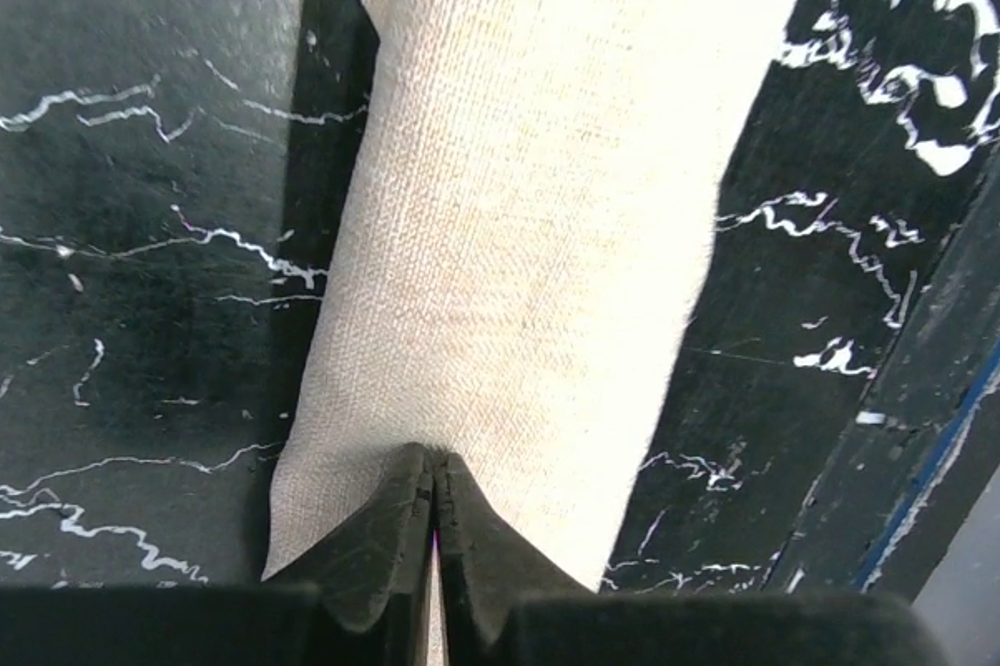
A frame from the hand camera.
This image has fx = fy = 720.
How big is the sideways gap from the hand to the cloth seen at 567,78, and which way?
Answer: 0.023m right
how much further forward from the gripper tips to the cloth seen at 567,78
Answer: 0.030m
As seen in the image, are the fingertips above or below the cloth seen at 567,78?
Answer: below
